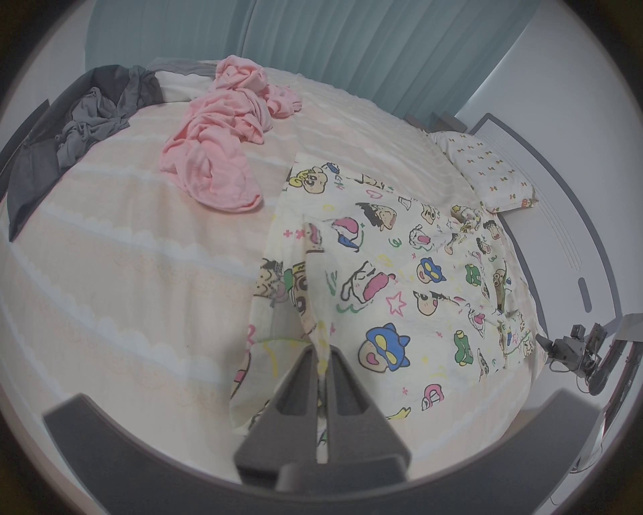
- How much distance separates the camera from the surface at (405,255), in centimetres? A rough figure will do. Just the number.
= 19
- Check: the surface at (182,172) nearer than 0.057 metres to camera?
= No.
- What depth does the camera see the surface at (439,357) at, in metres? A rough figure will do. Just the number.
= 0.13
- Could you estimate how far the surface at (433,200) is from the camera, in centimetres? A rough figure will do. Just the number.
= 33
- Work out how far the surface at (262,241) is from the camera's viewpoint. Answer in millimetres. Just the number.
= 146
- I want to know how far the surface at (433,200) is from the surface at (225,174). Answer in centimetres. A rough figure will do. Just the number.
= 39
